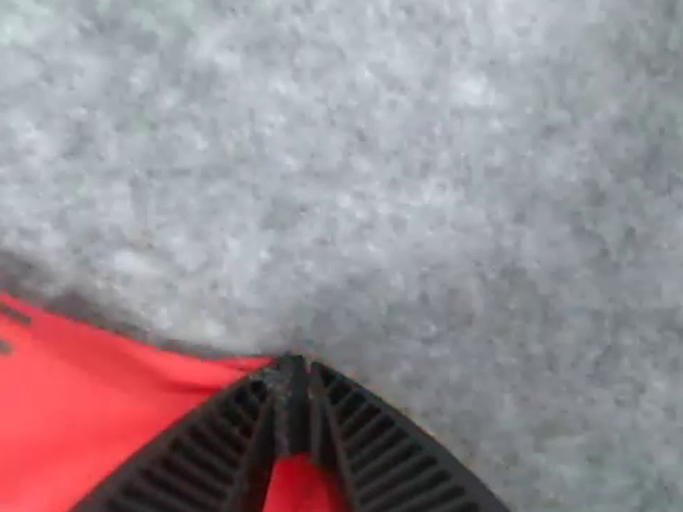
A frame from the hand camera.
Question: From this vantage point, how far off is the surface at (x=282, y=290)? Reply in plain English.
Answer: Its depth is about 12 centimetres.

Question: Give an estimate of the distance between the surface at (x=72, y=481) and the surface at (x=648, y=410). Reply in plain English.
Answer: My estimate is 11 centimetres.

Question: Depth order question: does the surface at (x=648, y=410) come after the surface at (x=170, y=54) going away from the camera?
Answer: yes

Question: What's the distance from my viewpoint to the surface at (x=385, y=348)? Reply in plain English.
Answer: Its depth is about 12 centimetres.

Question: What's the 3D distance the surface at (x=170, y=54) to the surface at (x=372, y=174)? Reply in plain English.
Answer: 4 centimetres

Question: Using depth, how far is the surface at (x=385, y=348) from the surface at (x=282, y=290)? Reply in plain English.
Answer: Roughly 2 centimetres.

Question: How far into the scene is the surface at (x=72, y=481), counting from the camera? Reply in plain English.
Answer: It's 11 centimetres away.

